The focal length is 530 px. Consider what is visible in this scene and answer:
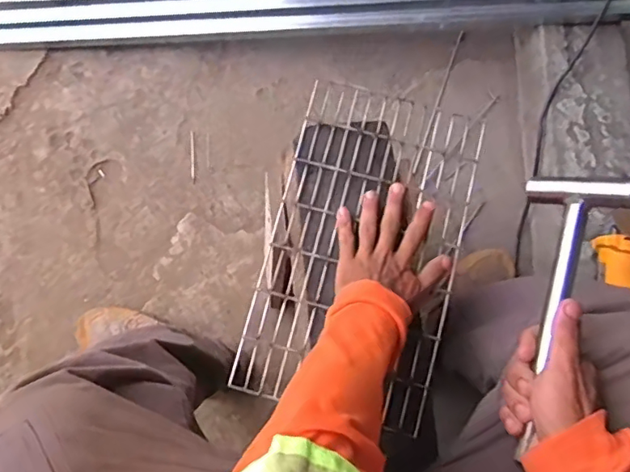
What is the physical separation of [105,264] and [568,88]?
0.847m

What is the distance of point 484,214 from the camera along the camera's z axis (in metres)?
0.975

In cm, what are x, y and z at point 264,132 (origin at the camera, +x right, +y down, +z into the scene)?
(-9.3, -19.0, 99.1)

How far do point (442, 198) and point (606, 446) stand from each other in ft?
1.046

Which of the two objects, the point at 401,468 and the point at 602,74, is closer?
the point at 401,468

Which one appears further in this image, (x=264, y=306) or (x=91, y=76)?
(x=91, y=76)

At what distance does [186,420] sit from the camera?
1.671ft

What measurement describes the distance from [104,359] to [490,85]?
2.638ft

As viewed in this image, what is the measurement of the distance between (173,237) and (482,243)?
1.820 feet

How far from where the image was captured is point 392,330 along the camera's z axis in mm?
504

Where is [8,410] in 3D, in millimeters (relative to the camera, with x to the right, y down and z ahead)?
(-242, 138, 414)

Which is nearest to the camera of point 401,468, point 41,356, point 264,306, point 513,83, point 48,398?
point 48,398

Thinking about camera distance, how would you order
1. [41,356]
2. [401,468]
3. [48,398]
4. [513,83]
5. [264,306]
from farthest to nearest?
1. [513,83]
2. [41,356]
3. [264,306]
4. [401,468]
5. [48,398]

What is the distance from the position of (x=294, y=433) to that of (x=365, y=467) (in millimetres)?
57

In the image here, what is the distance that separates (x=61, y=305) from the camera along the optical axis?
903mm

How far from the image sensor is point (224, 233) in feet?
3.062

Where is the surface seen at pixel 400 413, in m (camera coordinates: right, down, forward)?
(0.095, 0.197, 0.591)

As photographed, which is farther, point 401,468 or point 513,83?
point 513,83

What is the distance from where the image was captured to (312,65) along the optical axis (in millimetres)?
1013

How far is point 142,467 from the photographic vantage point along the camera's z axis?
0.405 meters

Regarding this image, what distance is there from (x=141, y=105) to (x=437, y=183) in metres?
0.606

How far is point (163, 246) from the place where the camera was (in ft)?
3.046

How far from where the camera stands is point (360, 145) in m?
0.655
